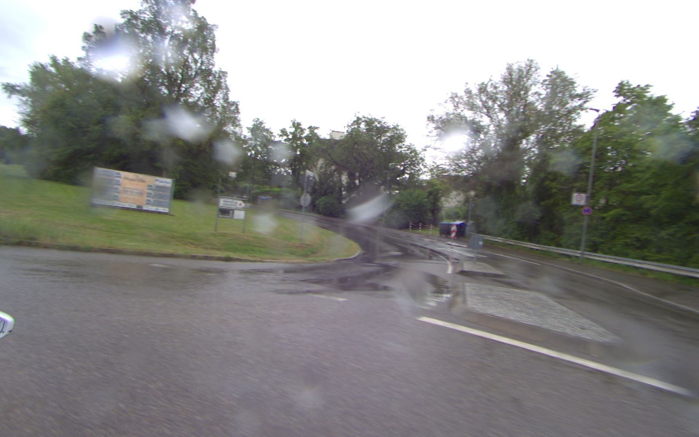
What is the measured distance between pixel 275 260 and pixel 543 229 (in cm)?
2147

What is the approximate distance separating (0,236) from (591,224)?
1043 inches

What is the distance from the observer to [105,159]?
42.8 metres

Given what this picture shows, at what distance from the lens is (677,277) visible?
48.6ft

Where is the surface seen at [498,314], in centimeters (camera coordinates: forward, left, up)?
(615, -252, -142)

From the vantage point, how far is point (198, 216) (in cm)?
2214

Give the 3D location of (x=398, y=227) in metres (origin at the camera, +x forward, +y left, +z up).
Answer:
(39.88, -5.28, 0.05)

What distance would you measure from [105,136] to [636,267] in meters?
50.0

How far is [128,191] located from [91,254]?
11673 mm

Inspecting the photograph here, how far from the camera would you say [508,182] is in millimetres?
29544

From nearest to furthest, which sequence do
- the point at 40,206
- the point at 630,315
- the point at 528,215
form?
1. the point at 630,315
2. the point at 40,206
3. the point at 528,215

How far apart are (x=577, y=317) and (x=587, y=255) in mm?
15897

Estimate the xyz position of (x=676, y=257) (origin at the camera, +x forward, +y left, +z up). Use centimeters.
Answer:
(1587, -1437, -125)

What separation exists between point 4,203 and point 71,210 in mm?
2306

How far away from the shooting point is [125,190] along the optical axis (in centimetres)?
1836

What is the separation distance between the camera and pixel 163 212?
1909cm

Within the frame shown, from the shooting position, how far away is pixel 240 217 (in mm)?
15491

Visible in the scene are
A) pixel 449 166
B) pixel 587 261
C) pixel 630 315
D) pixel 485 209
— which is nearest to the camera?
pixel 630 315

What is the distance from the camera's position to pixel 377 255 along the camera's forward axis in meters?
17.2

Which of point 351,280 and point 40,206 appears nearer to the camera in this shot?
point 351,280

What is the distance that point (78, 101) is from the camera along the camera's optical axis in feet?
142

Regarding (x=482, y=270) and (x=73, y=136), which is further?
(x=73, y=136)

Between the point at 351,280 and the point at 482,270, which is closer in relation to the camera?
the point at 351,280
